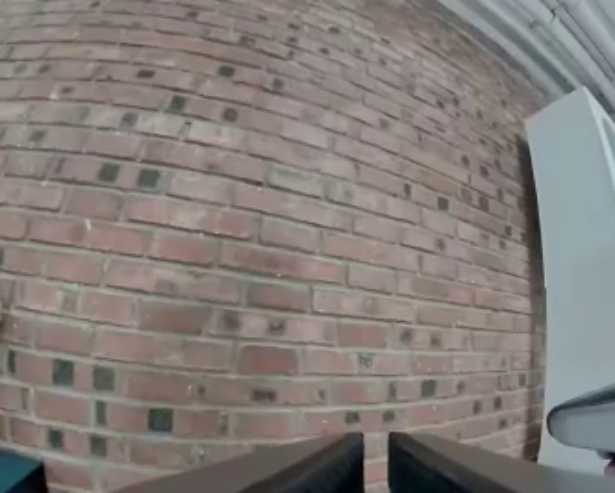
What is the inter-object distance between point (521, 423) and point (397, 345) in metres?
0.57

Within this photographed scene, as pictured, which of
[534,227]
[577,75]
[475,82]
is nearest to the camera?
[534,227]

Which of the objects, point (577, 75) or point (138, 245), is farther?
point (577, 75)

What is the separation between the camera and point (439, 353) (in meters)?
0.59

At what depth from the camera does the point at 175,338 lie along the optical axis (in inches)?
18.49

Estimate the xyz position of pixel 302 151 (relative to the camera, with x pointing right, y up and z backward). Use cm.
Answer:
(-1.4, 21.2, -63.5)

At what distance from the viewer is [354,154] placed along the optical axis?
0.67 meters

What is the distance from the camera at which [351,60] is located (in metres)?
0.77

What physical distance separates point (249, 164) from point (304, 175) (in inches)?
4.60

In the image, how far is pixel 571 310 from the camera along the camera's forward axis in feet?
1.84

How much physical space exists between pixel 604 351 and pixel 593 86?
69.50 inches

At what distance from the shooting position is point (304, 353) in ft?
1.69

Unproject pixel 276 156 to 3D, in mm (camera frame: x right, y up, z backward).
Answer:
(-68, 191, -614)

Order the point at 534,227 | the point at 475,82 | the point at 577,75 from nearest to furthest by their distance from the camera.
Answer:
the point at 534,227 < the point at 475,82 < the point at 577,75

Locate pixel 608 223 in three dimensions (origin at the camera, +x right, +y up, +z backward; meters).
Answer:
(0.814, 0.111, -0.509)

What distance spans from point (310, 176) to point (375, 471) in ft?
2.17

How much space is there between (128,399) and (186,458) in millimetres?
142

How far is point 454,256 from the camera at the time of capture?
67.8 centimetres

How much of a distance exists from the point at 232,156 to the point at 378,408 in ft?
1.99

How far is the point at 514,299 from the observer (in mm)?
707

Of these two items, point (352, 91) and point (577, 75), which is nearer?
point (352, 91)

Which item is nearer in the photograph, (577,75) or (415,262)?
(415,262)

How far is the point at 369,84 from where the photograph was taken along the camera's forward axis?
756 millimetres
